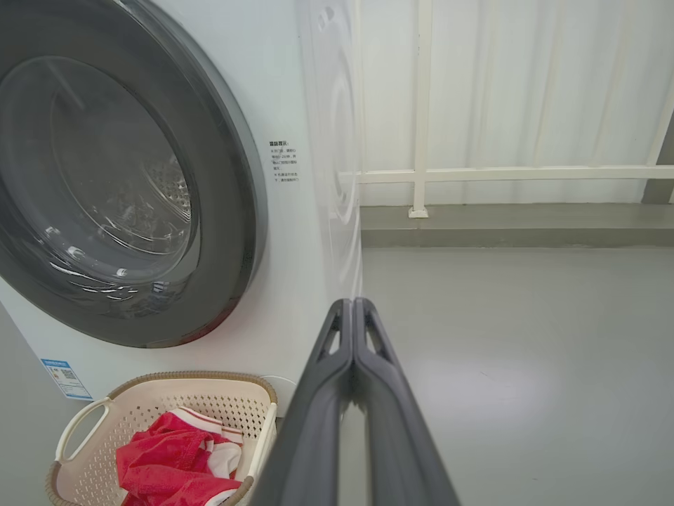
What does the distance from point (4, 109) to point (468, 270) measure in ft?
3.630

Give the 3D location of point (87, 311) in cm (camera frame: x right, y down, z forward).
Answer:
(-37.7, 8.9, 50.9)

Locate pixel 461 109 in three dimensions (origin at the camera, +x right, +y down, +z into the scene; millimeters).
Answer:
(424, -491, 1164)

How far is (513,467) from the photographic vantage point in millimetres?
520

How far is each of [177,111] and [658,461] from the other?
0.825 m

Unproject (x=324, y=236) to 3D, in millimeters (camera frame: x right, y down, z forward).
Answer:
(-17, -21, 442)

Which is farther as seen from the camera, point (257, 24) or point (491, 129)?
point (491, 129)

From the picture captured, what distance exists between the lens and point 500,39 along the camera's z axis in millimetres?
1053

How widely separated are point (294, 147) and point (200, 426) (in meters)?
0.467

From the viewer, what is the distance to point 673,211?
1.196 metres

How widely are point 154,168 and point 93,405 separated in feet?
1.212

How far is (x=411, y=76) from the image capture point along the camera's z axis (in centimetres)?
111.8

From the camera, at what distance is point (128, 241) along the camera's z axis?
0.549m

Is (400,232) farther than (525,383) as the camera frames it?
Yes

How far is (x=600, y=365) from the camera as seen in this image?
69.0 centimetres

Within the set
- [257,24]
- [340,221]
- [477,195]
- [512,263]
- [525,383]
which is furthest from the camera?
[477,195]

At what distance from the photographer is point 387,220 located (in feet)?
4.122

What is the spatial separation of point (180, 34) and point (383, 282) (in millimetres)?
867

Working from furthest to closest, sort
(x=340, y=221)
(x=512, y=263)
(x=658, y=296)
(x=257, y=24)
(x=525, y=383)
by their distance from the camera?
(x=512, y=263), (x=658, y=296), (x=525, y=383), (x=340, y=221), (x=257, y=24)

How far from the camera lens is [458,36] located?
1.065m

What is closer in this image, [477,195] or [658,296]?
[658,296]

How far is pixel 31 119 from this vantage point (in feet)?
1.500

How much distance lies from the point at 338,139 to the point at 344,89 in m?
0.112
